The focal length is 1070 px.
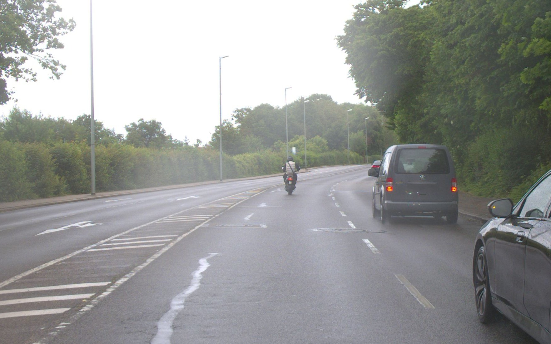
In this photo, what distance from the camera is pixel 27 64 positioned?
3918cm

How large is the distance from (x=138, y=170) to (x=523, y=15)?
130ft

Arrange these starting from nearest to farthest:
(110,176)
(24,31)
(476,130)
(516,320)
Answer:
(516,320) → (24,31) → (476,130) → (110,176)

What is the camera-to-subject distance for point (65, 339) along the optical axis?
813 cm

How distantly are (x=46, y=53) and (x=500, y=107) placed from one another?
1615cm

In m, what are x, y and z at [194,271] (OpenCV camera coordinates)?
(-1.00, 1.22, 13.23)

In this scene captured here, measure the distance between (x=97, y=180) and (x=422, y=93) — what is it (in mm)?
16916

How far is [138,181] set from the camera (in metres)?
62.5

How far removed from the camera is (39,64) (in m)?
39.1

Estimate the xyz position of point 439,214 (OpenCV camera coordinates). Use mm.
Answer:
(4000, 1027, 26028)

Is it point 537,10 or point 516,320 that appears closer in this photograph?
point 516,320

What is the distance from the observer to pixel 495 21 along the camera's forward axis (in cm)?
2744

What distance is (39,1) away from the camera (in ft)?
120

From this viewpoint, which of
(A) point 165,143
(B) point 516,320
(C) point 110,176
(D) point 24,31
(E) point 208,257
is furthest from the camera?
(A) point 165,143

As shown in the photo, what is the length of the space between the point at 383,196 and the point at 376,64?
87.9ft

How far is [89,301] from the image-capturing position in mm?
10158

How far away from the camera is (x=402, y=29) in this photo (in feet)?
167

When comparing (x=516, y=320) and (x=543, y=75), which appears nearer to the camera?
(x=516, y=320)

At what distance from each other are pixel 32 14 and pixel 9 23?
1.53 metres

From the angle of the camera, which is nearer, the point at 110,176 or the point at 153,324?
the point at 153,324

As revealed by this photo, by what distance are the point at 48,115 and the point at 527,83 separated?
141ft

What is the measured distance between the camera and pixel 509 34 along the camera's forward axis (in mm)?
26474

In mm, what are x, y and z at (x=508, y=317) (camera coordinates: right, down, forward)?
(1928, 1194, 8854)
